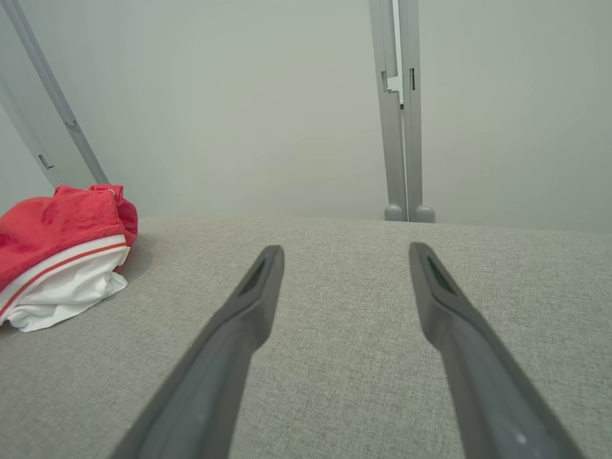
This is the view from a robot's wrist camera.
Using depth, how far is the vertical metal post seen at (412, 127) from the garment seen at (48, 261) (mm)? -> Best guess: 562 millimetres.
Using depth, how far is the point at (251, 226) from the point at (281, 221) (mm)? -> Best guess: 41 millimetres.
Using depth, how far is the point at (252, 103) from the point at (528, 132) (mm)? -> Best guess: 549 millimetres.
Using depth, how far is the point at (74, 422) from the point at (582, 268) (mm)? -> Best guess: 397 millimetres.
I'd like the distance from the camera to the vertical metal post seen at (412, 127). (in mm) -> Roughly 572 millimetres.
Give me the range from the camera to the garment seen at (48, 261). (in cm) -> The garment seen at (48, 261) sits about 32.5 centimetres away.
